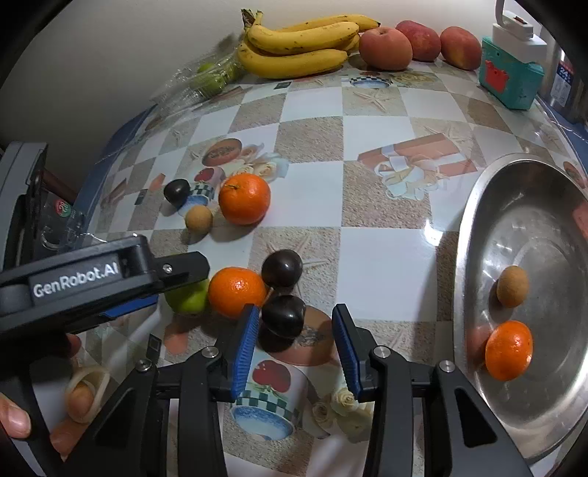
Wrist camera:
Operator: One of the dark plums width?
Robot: 2.6 cm
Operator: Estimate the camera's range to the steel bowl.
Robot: 9.9 cm
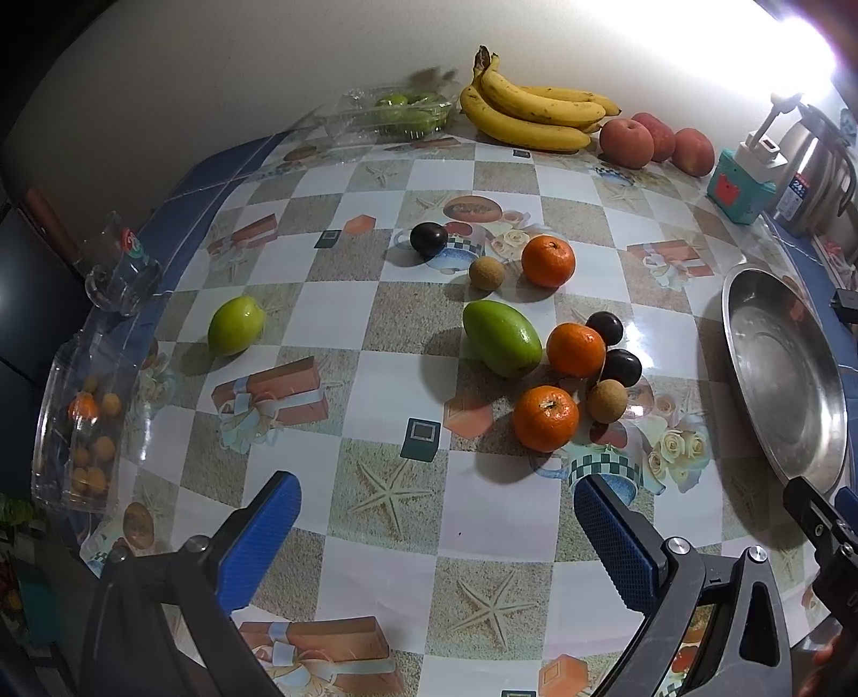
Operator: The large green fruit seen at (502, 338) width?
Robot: 3.7 cm
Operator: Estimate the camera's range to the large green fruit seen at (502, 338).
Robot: 18.1 cm
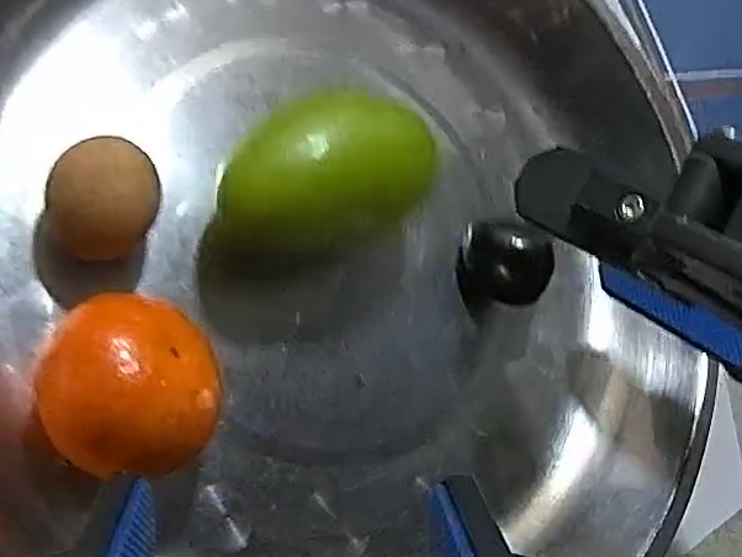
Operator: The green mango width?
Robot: 3.5 cm
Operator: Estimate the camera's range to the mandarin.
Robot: 13.2 cm
